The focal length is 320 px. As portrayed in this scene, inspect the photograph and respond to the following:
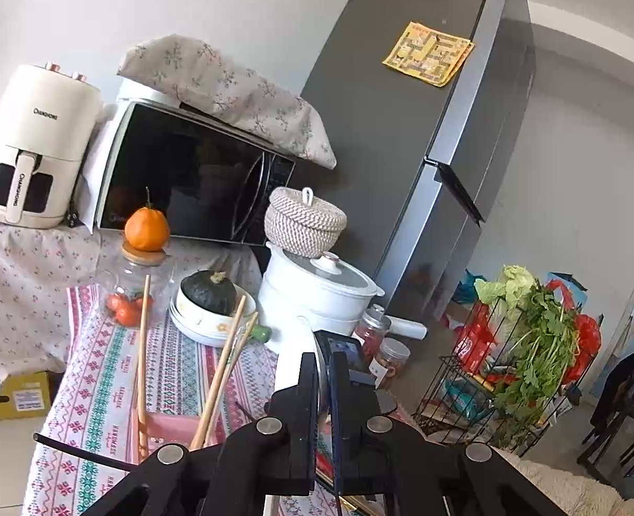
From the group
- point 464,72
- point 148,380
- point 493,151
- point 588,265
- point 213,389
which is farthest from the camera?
point 588,265

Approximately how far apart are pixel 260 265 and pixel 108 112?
616 millimetres

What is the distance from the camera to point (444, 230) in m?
0.965

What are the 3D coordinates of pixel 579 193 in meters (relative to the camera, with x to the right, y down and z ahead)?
(2.579, -0.700, 2.324)

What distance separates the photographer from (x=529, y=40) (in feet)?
3.225

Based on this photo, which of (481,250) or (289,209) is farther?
(481,250)

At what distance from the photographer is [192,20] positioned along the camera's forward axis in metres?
0.715

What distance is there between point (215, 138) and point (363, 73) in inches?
24.24

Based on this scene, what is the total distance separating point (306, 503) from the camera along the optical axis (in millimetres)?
301

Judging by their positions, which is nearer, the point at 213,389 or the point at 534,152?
the point at 213,389

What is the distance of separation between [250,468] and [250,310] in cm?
54.7

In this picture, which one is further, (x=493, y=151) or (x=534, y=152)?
(x=534, y=152)

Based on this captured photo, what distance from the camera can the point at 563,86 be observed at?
2.331 metres

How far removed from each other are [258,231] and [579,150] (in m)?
3.350

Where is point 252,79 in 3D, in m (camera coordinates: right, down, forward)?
(-0.138, -0.383, 0.599)

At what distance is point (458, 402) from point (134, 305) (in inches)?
27.85

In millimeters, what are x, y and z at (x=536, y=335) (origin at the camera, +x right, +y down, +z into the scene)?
(382, 129, 449)

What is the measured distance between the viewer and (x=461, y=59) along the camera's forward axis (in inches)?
29.17

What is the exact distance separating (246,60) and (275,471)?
1.140m

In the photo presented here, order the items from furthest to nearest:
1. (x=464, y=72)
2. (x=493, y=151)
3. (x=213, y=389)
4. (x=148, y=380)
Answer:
(x=493, y=151) → (x=464, y=72) → (x=148, y=380) → (x=213, y=389)

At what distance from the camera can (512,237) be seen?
9.071 ft

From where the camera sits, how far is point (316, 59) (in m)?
1.093

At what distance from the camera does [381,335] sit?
0.595m
